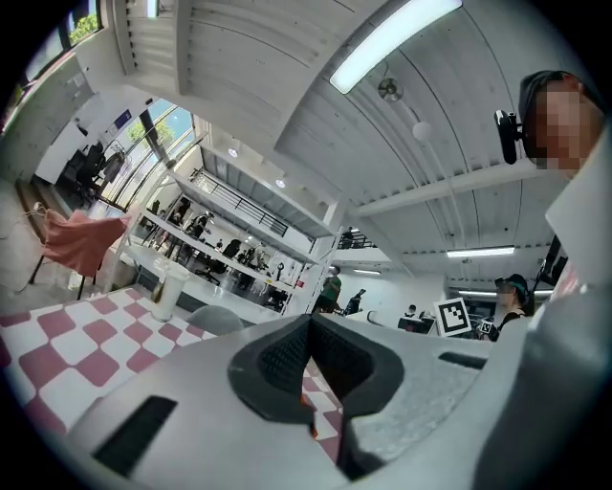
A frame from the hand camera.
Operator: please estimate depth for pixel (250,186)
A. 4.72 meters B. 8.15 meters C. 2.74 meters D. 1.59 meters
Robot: D
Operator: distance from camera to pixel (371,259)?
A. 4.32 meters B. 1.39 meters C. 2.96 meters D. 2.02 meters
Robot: A
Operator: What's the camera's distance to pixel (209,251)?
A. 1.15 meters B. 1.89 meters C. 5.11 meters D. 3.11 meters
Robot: A
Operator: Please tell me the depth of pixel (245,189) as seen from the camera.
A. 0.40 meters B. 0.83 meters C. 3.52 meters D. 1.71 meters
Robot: D
